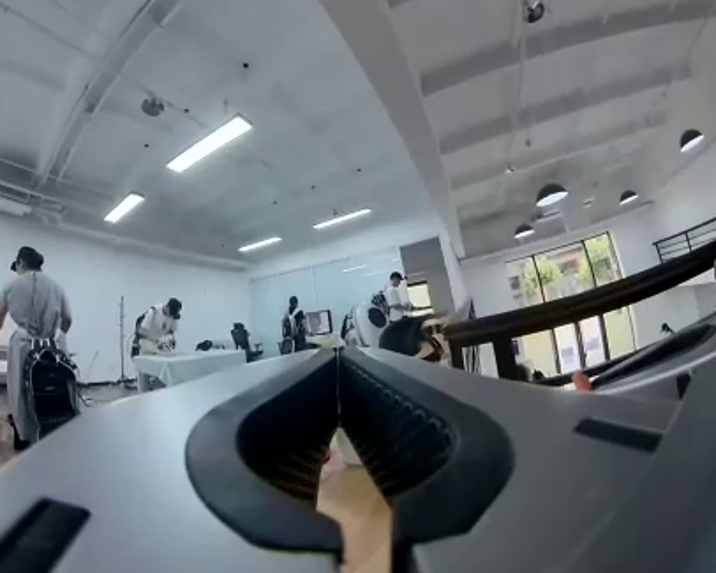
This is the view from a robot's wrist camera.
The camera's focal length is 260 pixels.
pixel (482,103) camera depth ... 3.21 meters
distance from camera to pixel (216,265) ... 5.96 meters
distance camera to pixel (256,275) ... 6.48 meters
pixel (498,307) z distance from camera ... 6.58 meters
distance from camera to pixel (113,64) ... 1.36 meters
distance pixel (134,170) to pixel (498,307) ... 8.28 meters
